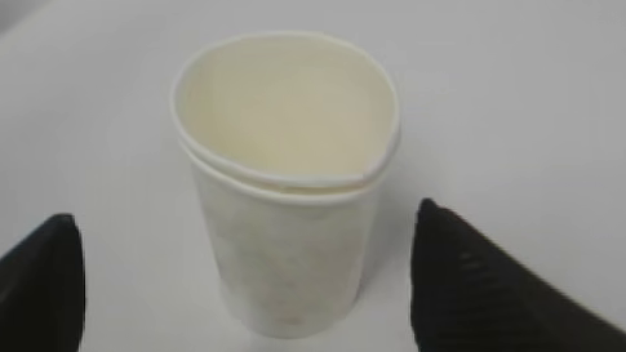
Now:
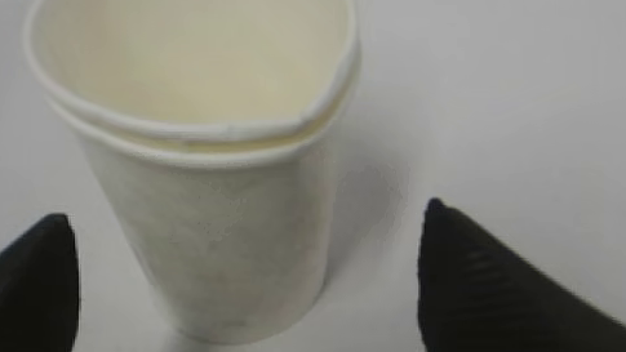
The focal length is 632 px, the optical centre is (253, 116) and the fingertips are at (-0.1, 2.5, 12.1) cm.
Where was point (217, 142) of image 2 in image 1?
[307, 188]
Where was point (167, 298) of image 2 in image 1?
[245, 298]
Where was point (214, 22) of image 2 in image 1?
[285, 98]
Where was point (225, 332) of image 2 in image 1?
[283, 327]
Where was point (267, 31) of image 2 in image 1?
[324, 106]
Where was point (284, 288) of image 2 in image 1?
[332, 294]
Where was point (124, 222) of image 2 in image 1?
[216, 236]
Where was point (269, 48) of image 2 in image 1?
[324, 118]
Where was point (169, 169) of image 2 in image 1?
[269, 203]
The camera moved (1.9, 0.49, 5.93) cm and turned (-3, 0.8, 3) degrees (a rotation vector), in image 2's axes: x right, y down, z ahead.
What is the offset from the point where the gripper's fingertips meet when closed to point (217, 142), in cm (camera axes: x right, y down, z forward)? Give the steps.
Same point in image 1: (307, 188)
Lens distortion: small
Corrected for the turn = (307, 188) rotated by (3, -0.8, -3) degrees = (301, 152)
Parallax in x = 301 − 217 = 84 px
Pixels from centre = 301 − 253 = 48 px
Depth = (focal length × move right − pixels from centre × move ahead) ÷ parallax = (632 × 1.9 − 48 × 5.93) ÷ 84 = (1200.8 − 284.64) ÷ 84 = 916.16 ÷ 84 = 10.9 cm
Right of the camera = (x − centre x) × depth ÷ focal length = (217 − 253) × 10.9 ÷ 632 = -0.6 cm
Down from the camera = (y − centre y) × depth ÷ focal length = (142 − 116) × 10.9 ÷ 632 = 0.4 cm
Offset = (right, down, depth) − fingertips = (-0.6, 0.4, 10.9) − (-0.1, 2.5, 12.1) = (-0.5, -2.1, -1.2) cm
Between the fingers? no
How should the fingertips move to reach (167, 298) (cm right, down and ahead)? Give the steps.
Same point in image 1: (245, 298)
Lens distortion: small
Corrected for the turn = (245, 298) rotated by (3, -0.8, -3) degrees = (245, 263)
Parallax in x = 245 − 167 = 78 px
Pixels from centre = 245 − 253 = -8 px
Depth = (focal length × move right − pixels from centre × move ahead) ÷ parallax = (632 × 1.9 − (-8) × 5.93) ÷ 78 = (1200.8 − (-47.44)) ÷ 78 = 1248.24 ÷ 78 = 16.0 cm
Right of the camera = (x − centre x) × depth ÷ focal length = (167 − 253) × 16.0 ÷ 632 = -2.2 cm
Down from the camera = (y − centre y) × depth ÷ focal length = (298 − 116) × 16.0 ÷ 632 = 4.6 cm
Offset = (right, down, depth) − fingertips = (-2.2, 4.6, 16.0) − (-0.1, 2.5, 12.1) = (-2.1, 2.1, 3.9) cm
Between the fingers? no
